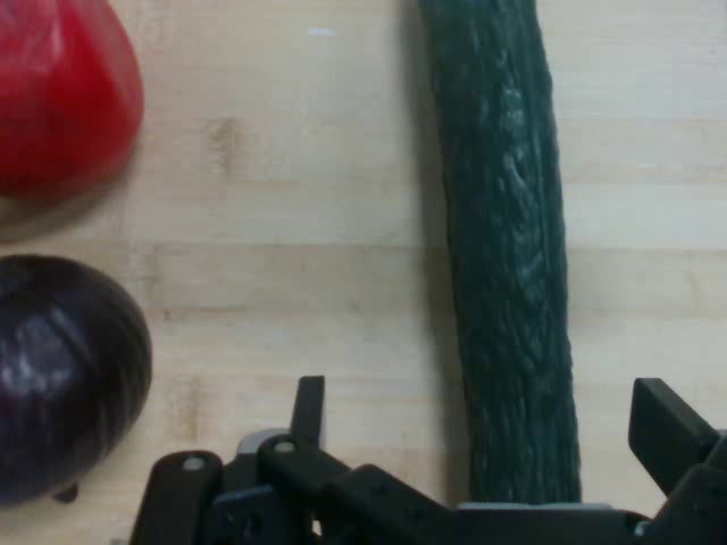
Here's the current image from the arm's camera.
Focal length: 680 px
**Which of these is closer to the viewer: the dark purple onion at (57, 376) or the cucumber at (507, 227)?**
the dark purple onion

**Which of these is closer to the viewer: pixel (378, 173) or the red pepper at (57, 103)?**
the red pepper at (57, 103)

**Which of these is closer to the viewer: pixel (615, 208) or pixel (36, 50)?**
pixel (36, 50)

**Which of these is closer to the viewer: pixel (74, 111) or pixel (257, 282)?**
pixel (74, 111)

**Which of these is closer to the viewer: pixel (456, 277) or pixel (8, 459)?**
pixel (8, 459)

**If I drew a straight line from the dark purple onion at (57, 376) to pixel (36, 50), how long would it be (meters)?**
0.09 m

